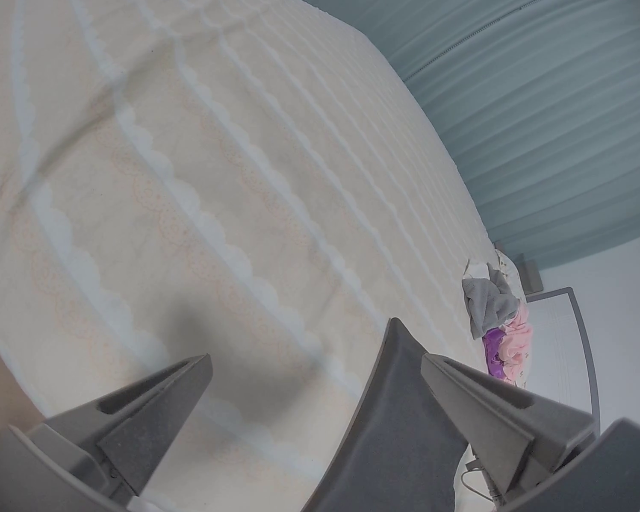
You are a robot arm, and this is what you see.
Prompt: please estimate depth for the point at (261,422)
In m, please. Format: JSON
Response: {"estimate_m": 0.121}

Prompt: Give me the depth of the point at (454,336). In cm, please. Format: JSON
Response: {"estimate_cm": 35.8}

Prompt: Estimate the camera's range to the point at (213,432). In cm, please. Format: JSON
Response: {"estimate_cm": 10.1}

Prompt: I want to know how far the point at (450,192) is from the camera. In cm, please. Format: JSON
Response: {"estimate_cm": 66.8}

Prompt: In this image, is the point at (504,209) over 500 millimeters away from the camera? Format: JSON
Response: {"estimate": true}

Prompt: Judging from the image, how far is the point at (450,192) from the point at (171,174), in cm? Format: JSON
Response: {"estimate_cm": 78.1}

